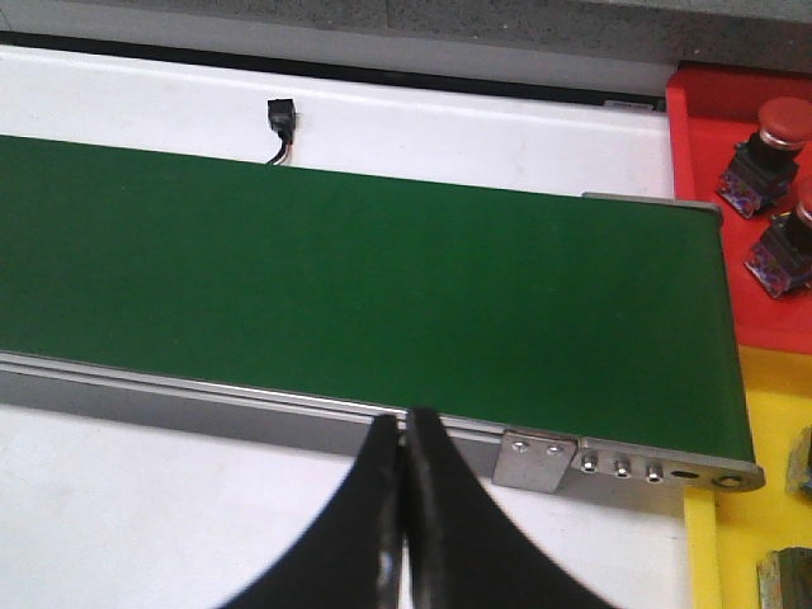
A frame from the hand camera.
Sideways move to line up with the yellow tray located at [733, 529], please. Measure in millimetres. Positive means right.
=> 165
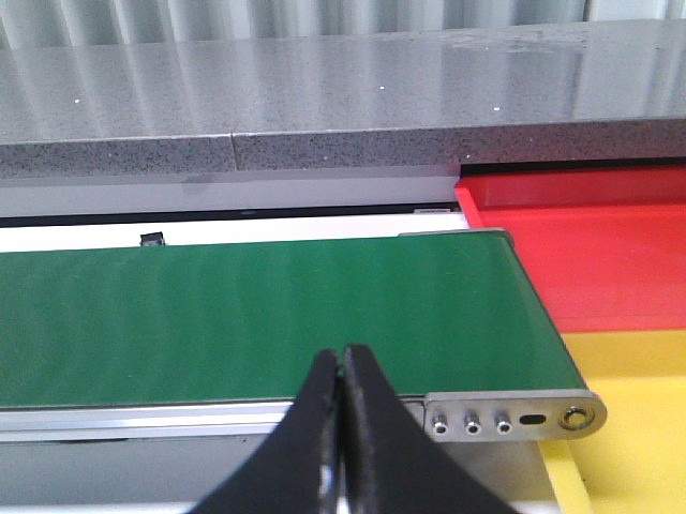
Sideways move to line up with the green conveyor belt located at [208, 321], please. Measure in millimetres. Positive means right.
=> -78
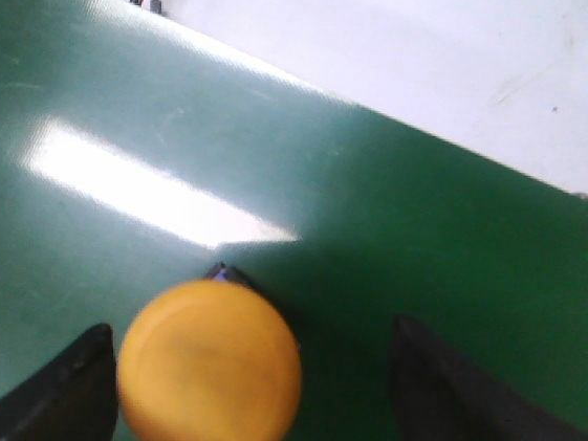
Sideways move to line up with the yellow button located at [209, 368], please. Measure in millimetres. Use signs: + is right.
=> -10
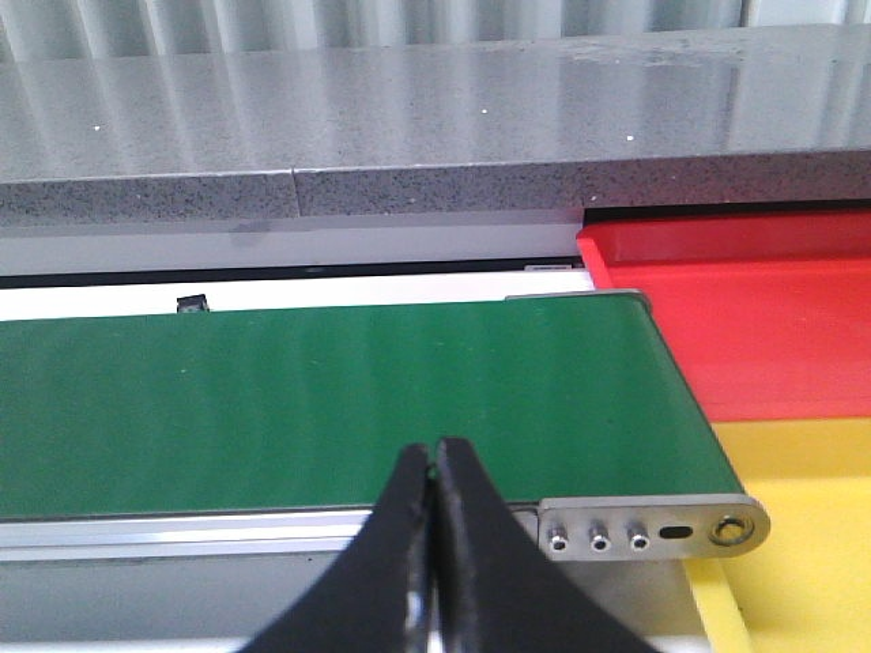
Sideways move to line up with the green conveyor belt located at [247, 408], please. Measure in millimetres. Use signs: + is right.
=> -86
